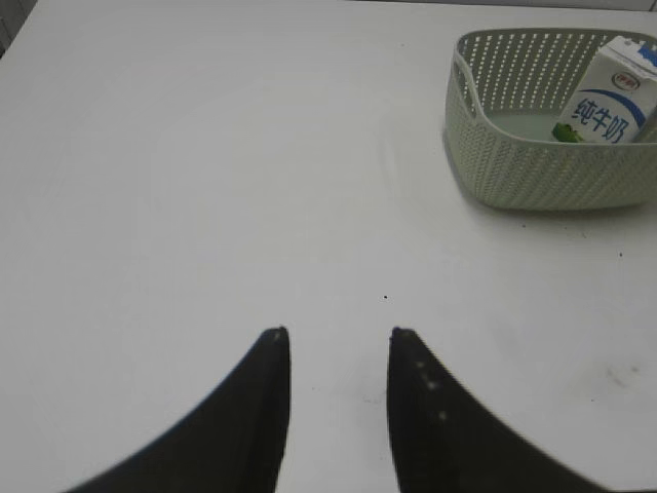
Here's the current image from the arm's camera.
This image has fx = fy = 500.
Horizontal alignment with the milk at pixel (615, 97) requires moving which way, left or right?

I'd say right.

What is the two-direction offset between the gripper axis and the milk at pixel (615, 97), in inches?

The alignment correction needed for the milk at pixel (615, 97) in the gripper's frame is 8.6 inches to the right and 1.2 inches up.

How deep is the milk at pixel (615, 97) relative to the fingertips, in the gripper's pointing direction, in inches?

Something like 12.2 inches.

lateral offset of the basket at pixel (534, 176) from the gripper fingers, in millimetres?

144 millimetres to the right to line up with the basket at pixel (534, 176).

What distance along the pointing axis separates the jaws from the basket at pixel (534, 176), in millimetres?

257 millimetres more.

